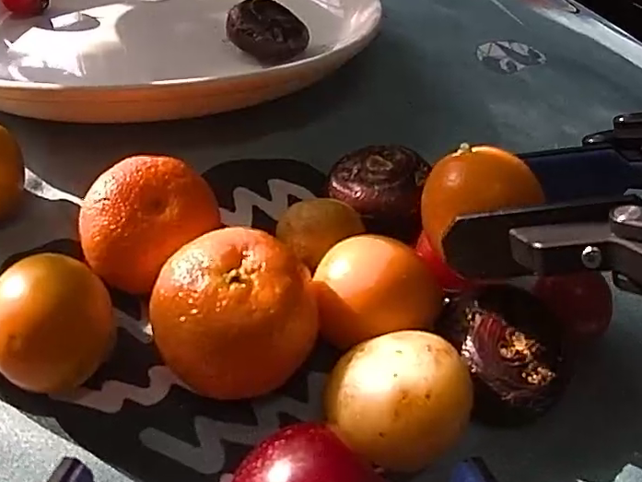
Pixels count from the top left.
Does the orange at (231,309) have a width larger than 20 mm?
yes
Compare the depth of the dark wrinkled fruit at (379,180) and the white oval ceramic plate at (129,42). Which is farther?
the white oval ceramic plate
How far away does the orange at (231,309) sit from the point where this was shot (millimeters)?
approx. 137 mm
